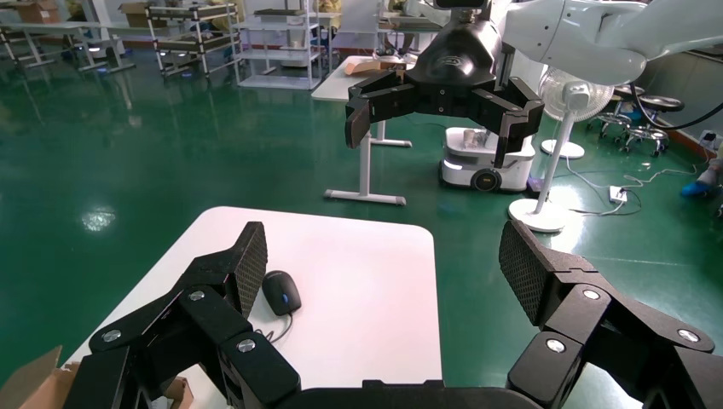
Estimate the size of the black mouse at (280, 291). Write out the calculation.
True span ≈ 7.7 cm
Opposite edges: (270, 271), (290, 312)
Span in pixels = √((290 − 270)² + (312 − 271)²) = 46 px
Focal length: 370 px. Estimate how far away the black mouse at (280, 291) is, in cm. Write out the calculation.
Depth = focal length × true span / span in pixels = 370 × 7.7 / 46 = 61.9 cm
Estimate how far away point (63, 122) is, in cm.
317.8
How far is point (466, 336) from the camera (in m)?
1.47
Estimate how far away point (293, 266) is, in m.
0.74
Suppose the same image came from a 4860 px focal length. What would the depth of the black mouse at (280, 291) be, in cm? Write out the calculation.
Depth = focal length × true span / span in pixels = 4860 × 7.7 / 46 = 813.5 cm
